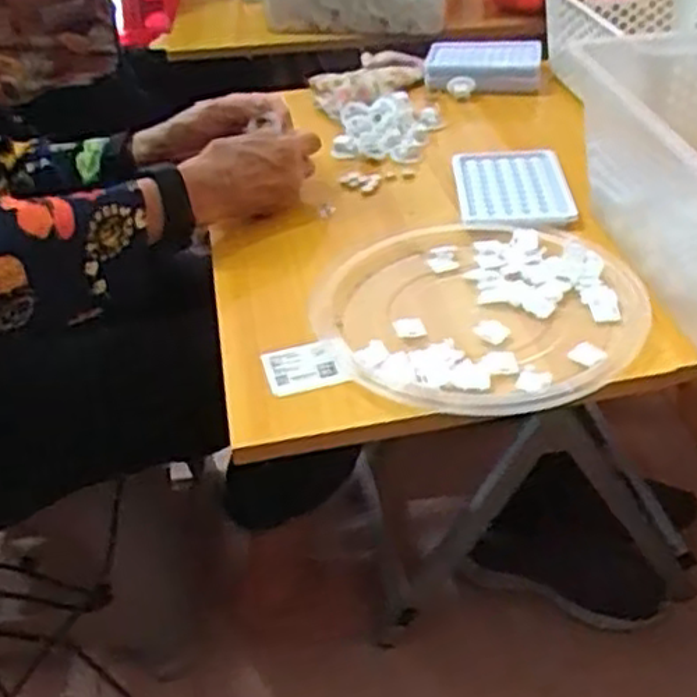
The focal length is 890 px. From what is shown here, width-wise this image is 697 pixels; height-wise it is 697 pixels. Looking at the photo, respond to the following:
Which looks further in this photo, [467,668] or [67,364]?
[467,668]

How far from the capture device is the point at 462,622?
105.0cm

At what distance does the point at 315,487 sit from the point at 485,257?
0.275 m

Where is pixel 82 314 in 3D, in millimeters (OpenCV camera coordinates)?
(-199, -26, 681)

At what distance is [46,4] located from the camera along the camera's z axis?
1.182 m

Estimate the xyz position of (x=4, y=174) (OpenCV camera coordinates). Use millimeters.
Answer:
(-323, -164, 848)

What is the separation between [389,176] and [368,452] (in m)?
0.425

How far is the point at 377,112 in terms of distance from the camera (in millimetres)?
932

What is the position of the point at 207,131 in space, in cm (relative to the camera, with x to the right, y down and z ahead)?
(-13.2, -20.3, 83.5)

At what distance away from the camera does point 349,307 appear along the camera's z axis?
2.169 ft

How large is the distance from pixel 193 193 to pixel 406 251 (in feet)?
0.595

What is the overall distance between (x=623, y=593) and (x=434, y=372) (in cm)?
55.8

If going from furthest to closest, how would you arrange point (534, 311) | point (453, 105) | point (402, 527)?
point (402, 527) → point (453, 105) → point (534, 311)

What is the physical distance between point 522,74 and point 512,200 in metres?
0.214

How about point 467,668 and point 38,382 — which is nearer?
point 38,382

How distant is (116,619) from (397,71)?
69.8 centimetres

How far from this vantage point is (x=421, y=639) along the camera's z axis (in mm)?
1052

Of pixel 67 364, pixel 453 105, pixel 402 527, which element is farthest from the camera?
pixel 402 527

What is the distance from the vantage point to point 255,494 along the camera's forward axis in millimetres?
841

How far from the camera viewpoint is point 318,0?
123.2cm

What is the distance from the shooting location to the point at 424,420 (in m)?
0.577

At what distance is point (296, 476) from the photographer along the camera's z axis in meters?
0.841

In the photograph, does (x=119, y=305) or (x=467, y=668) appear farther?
(x=467, y=668)
